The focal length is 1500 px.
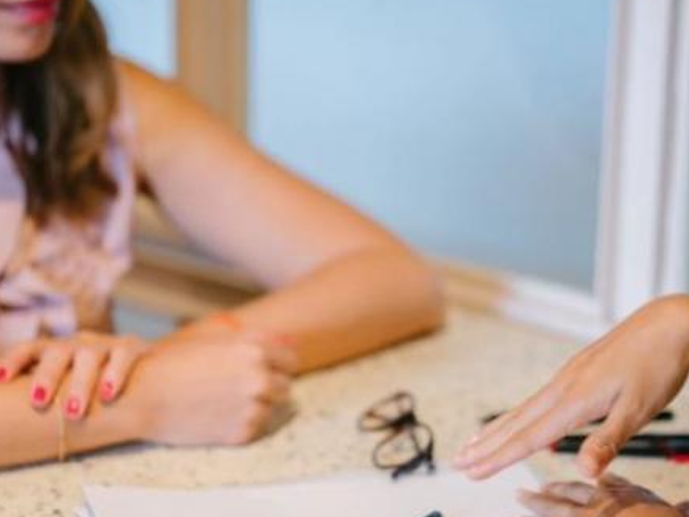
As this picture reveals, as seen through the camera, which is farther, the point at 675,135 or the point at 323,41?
the point at 323,41

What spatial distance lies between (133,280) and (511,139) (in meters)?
0.59

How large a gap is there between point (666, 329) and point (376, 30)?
902 millimetres

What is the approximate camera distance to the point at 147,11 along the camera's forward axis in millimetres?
2121

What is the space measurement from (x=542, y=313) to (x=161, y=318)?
0.53 metres

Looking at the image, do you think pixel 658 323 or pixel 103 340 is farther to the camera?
pixel 103 340

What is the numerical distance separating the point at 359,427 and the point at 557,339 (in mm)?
354

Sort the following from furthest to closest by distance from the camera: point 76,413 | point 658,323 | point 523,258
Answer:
point 523,258 > point 76,413 > point 658,323

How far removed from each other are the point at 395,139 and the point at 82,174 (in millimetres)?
484

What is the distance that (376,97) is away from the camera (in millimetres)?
1842

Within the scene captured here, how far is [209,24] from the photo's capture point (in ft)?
6.45

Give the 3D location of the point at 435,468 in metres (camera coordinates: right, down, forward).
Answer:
(0.07, 0.16, 1.18)

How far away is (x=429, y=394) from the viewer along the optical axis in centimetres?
137

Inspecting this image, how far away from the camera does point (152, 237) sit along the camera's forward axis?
80.2 inches

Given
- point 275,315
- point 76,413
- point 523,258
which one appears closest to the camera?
point 76,413

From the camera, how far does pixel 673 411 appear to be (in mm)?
1310

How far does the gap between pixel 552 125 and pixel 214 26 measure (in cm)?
56

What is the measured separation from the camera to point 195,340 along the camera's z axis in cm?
132

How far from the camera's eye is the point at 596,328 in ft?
5.09

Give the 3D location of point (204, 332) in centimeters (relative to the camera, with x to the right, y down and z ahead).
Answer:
(-12, 7, 135)

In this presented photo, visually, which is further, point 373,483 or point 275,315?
point 275,315

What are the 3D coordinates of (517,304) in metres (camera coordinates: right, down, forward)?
(0.19, 0.05, 1.64)

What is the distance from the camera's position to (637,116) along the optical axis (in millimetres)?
1469
